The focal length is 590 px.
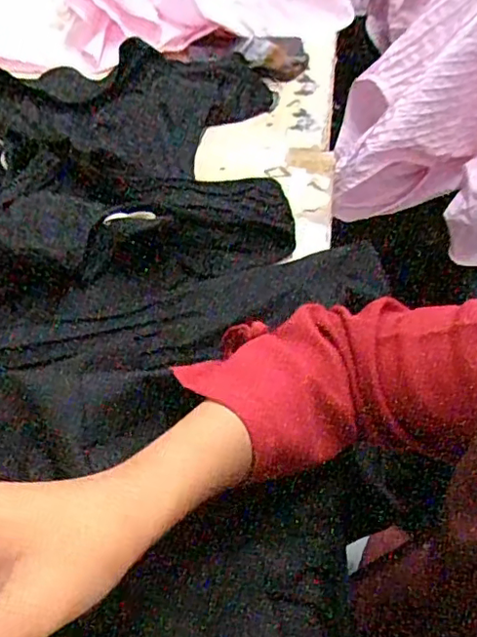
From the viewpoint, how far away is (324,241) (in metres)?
0.620

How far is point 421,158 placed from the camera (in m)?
0.891

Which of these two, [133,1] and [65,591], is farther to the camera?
[133,1]

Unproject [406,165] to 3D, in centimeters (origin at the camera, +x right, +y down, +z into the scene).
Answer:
(24.8, -21.9, 89.3)

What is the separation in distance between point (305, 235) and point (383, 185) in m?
0.362

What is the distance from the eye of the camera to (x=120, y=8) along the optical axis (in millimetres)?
903

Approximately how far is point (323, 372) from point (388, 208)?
2.207ft

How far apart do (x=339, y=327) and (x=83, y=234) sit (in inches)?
10.17

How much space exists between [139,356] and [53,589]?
0.267m

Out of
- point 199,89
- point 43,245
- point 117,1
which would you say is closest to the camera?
point 43,245

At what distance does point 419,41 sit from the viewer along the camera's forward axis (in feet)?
2.894

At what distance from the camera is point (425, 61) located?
899 millimetres

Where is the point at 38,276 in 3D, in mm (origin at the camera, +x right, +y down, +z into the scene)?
(-165, -32, 505)

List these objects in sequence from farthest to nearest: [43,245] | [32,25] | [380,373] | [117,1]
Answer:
[32,25], [117,1], [43,245], [380,373]

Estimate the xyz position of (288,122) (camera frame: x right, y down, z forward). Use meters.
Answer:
(0.065, -0.242, 0.786)

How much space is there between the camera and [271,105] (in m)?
0.829

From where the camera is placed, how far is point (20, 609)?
0.192 metres

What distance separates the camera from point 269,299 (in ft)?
1.739

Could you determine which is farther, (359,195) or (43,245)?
(359,195)

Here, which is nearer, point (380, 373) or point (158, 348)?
point (380, 373)

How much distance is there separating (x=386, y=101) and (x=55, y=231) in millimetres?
643

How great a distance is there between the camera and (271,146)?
2.399ft

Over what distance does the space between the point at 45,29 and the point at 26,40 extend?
7.2 centimetres
